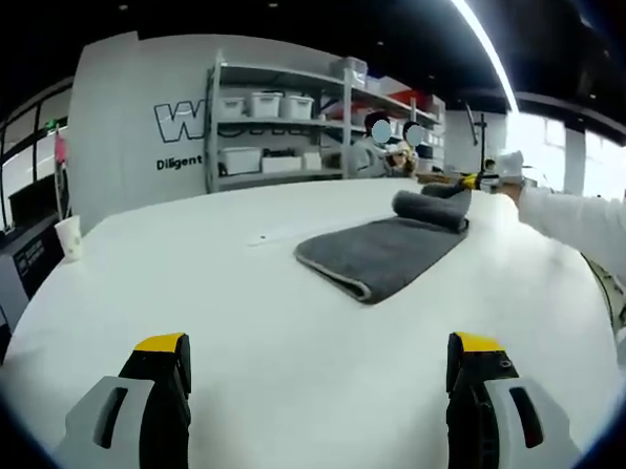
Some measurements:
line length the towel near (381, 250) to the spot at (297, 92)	294.5cm
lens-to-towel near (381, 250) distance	30.6cm
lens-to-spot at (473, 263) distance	27.7cm
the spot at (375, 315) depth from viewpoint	19.4cm
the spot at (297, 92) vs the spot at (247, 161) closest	The spot at (247, 161)
